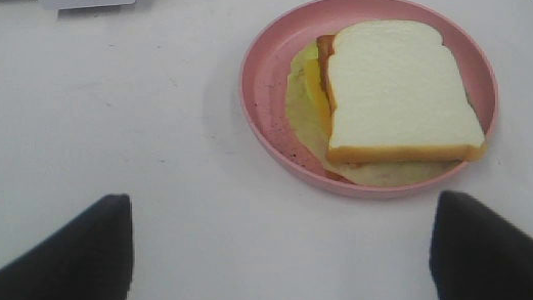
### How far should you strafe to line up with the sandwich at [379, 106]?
right 8 cm

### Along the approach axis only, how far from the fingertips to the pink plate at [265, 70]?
approx. 34 cm

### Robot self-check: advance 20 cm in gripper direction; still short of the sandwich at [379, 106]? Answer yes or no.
yes

